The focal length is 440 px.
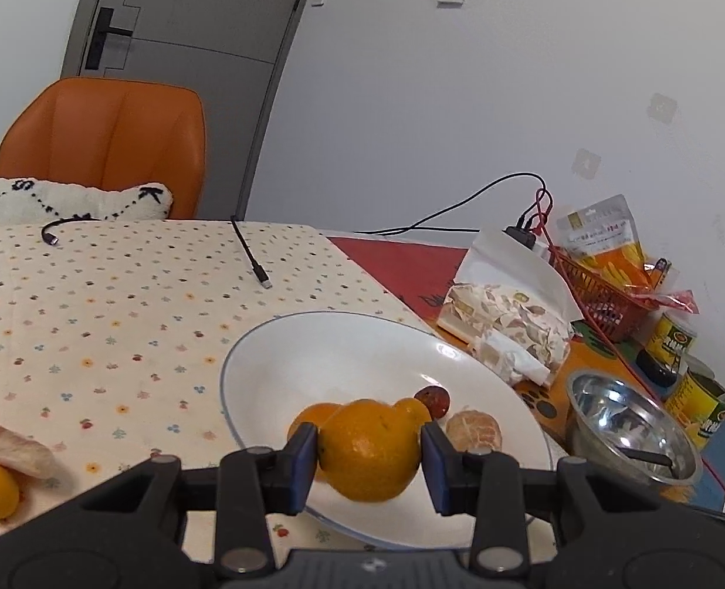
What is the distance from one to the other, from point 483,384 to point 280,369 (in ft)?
0.489

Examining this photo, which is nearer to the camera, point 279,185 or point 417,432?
point 417,432

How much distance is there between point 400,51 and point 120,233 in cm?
103.1

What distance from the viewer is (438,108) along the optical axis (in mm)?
1061

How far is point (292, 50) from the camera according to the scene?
1.596 metres

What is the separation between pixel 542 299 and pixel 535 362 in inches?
2.98

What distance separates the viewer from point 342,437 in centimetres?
13.6

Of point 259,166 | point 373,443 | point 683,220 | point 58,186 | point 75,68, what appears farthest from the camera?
point 259,166

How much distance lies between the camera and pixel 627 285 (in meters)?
0.617

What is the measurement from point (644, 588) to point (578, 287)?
28.28 inches

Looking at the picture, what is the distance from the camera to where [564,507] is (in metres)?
0.079

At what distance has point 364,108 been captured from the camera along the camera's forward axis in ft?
4.196

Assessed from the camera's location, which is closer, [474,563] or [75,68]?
[474,563]

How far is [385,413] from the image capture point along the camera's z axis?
144mm

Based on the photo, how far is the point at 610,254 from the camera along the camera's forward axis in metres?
0.685

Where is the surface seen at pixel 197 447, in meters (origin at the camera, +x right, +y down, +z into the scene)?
(-0.093, 0.084, 0.222)

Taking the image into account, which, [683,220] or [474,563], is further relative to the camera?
[683,220]

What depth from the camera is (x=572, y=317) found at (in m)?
0.401

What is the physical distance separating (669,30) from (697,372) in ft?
2.274

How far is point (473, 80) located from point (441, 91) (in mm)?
101

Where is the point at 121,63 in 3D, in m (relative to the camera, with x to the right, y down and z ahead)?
(-0.878, -0.864, 1.256)

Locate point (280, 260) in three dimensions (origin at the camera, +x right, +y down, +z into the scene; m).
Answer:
(-0.094, -0.040, 0.495)

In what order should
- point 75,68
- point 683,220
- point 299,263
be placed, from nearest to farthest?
point 299,263, point 683,220, point 75,68
